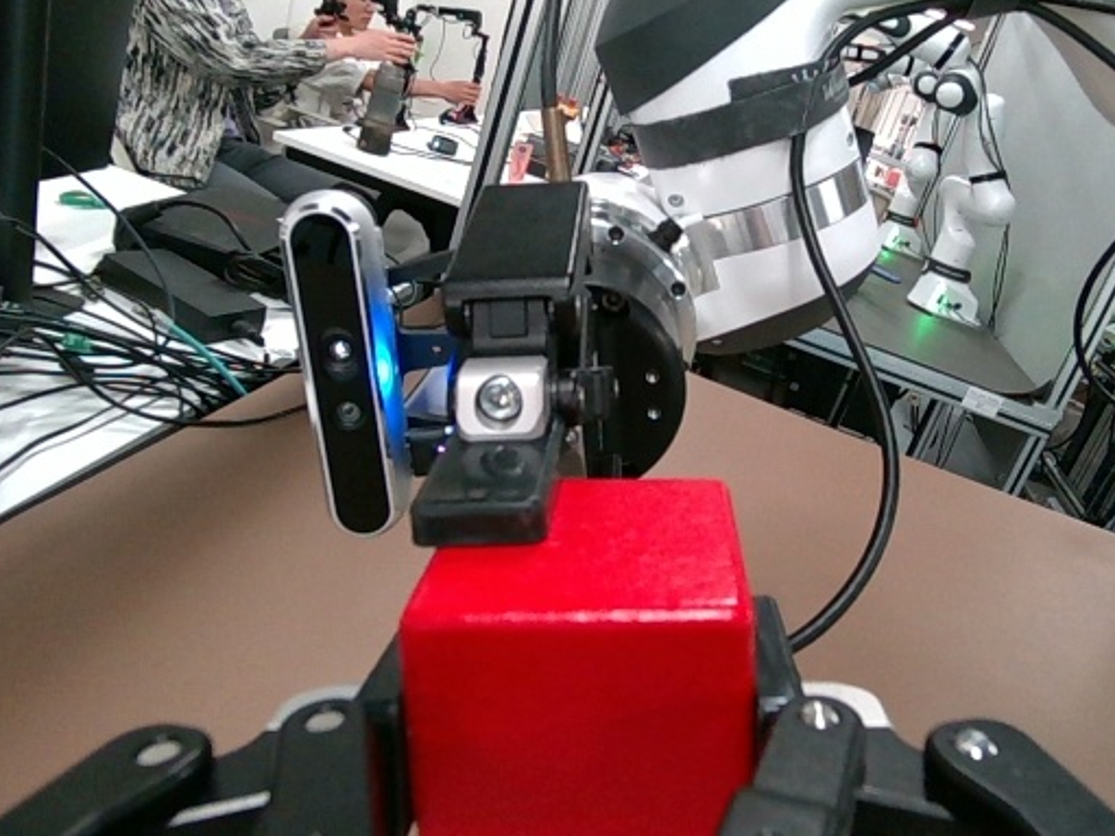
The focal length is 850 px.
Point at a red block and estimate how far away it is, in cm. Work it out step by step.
Pixel: (579, 666)
Endpoints: (404, 658), (753, 658)
Size in pixels = 753 - 404 = 349 px
True size ≈ 4.7 cm
Distance from the camera = focal length × true size / size in pixels = 850 × 4.7 / 349 = 11.4 cm
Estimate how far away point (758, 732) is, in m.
0.120
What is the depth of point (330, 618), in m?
0.615
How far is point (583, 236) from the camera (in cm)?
19.9
